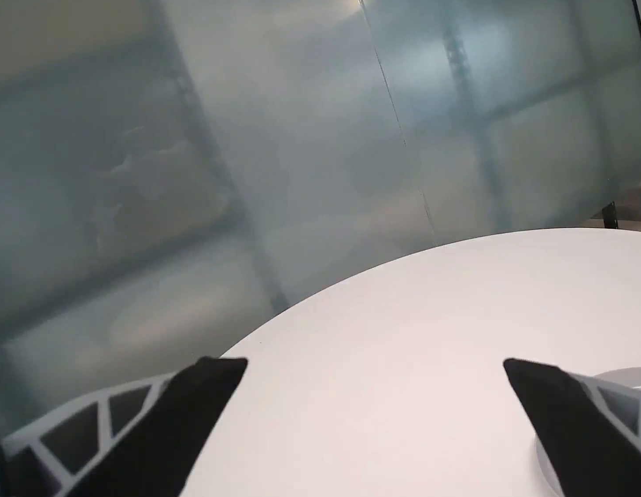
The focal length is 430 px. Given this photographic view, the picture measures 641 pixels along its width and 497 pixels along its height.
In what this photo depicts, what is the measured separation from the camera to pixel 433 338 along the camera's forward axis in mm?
606

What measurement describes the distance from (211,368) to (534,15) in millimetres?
1548

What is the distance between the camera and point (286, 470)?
470 mm

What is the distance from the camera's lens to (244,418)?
600mm

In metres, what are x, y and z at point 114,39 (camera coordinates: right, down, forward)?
(-0.417, -0.414, 0.835)

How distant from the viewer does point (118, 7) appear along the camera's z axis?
0.83 metres

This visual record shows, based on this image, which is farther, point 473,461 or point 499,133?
point 499,133

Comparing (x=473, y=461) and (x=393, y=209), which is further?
(x=393, y=209)

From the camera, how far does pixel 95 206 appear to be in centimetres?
86.0

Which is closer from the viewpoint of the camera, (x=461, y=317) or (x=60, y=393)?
(x=461, y=317)

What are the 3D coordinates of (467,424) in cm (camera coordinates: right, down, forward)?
(15.2, 18.6, 42.6)

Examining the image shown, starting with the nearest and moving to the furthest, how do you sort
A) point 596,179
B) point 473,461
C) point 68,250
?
point 473,461 → point 68,250 → point 596,179

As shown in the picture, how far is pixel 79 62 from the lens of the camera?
81.6cm

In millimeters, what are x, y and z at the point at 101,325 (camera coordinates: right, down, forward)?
(-455, 156, 888)

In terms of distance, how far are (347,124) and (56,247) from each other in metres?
0.68

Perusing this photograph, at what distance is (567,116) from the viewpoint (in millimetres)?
1343

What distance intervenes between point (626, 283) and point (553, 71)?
105.5 cm

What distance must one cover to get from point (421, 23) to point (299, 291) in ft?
2.52

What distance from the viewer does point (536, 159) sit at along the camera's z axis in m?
1.30

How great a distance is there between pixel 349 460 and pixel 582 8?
1672 mm

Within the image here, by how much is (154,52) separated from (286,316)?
0.60 metres

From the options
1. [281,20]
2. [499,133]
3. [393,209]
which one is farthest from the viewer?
[499,133]

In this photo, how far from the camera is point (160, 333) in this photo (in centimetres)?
93.7
